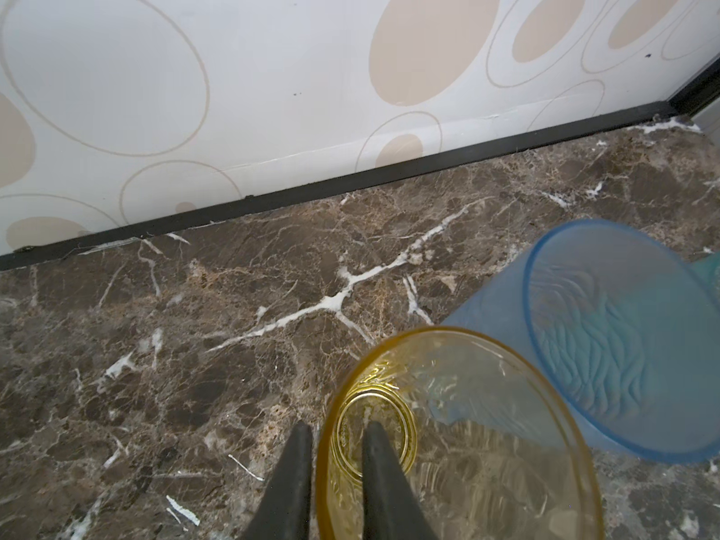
Input: Verify: the point at (671, 440) has smaller depth from the camera than the point at (132, 293). (yes/no)
Output: yes
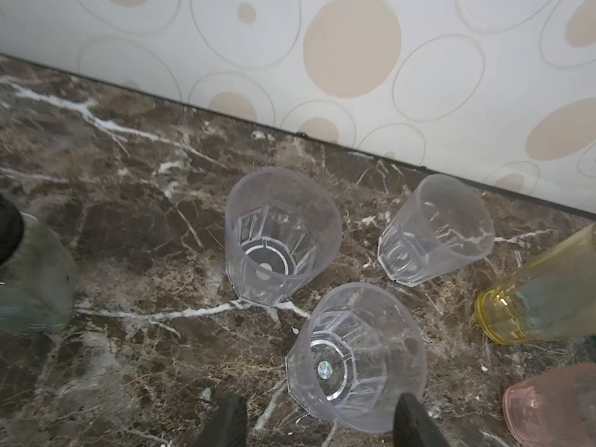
Input: Verify: the point at (38, 113) has smaller depth from the camera than the point at (407, 435). (yes/no)
Output: no
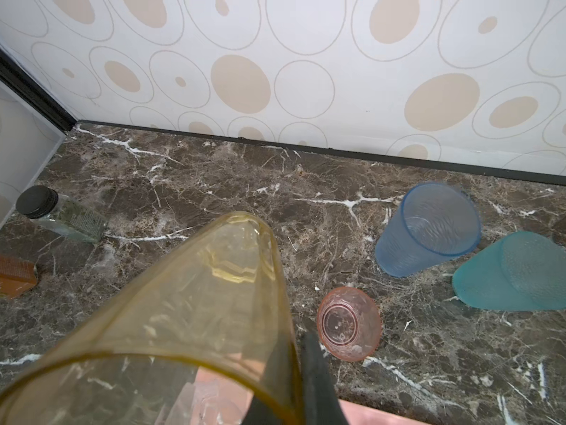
Input: Verify: the point at (293, 24) has smaller depth from the camera than the point at (198, 202). (yes/no)
Output: yes
